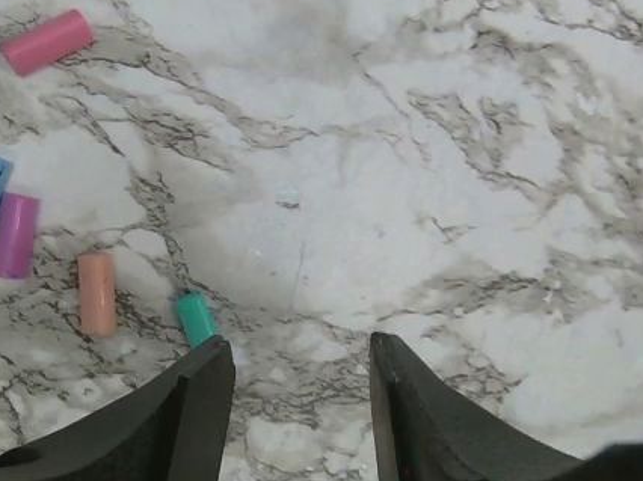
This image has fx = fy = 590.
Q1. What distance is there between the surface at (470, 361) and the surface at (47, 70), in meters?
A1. 0.233 meters

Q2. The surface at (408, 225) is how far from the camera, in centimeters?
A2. 28.4 centimeters

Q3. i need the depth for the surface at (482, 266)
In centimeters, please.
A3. 30.3 centimeters

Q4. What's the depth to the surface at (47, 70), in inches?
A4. 8.7 inches

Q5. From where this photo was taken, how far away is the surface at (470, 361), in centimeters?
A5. 30.3 centimeters

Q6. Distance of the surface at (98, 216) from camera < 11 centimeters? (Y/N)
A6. N

